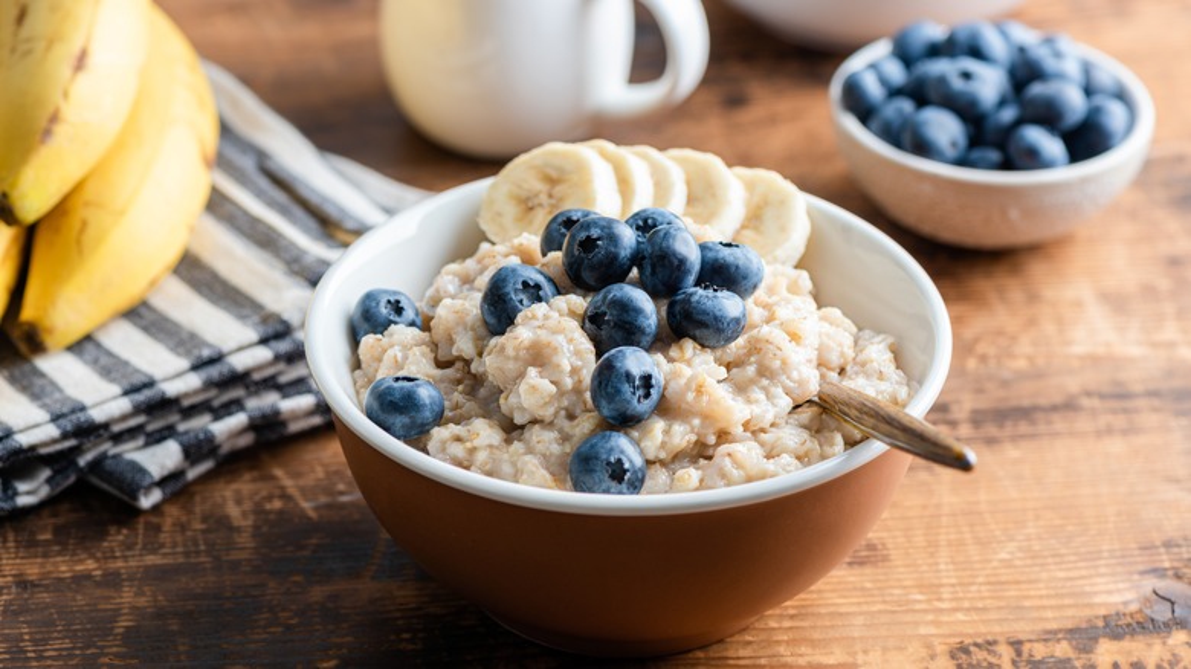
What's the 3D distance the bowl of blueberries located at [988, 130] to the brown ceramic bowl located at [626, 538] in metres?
0.261 metres
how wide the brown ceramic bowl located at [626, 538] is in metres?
0.132 metres
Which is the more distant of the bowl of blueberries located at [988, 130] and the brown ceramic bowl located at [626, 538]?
the bowl of blueberries
